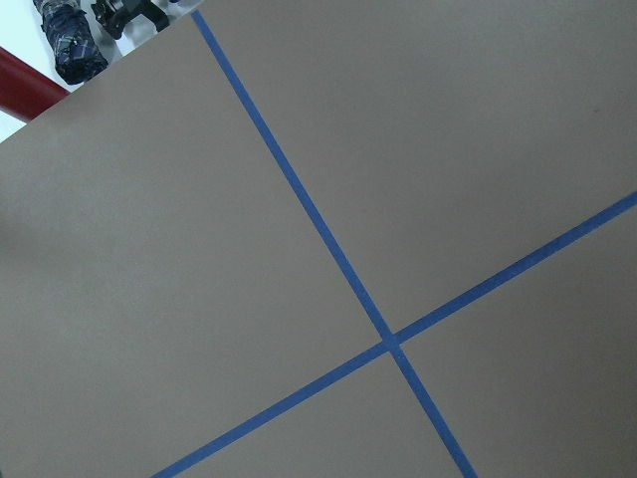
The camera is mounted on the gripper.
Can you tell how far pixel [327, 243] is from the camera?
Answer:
43 cm.
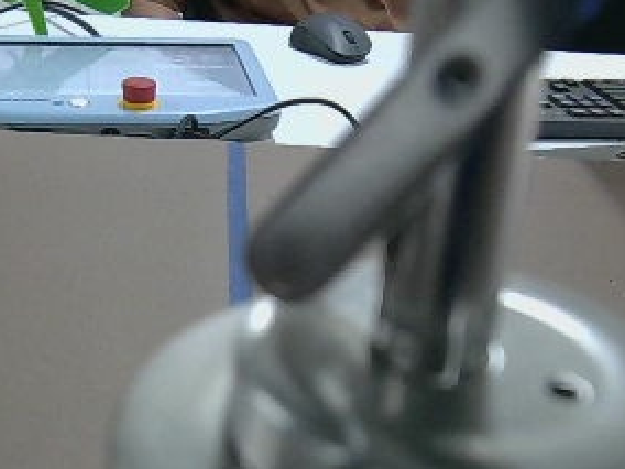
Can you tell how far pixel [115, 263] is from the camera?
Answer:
45 cm.
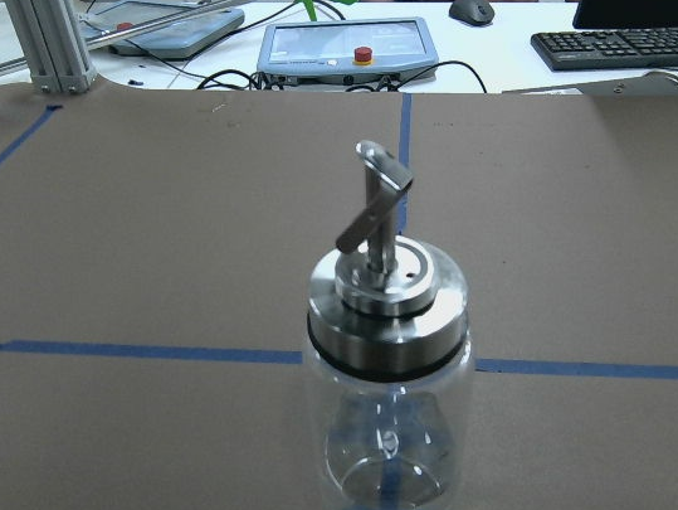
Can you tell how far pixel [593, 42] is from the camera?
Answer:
99 cm.
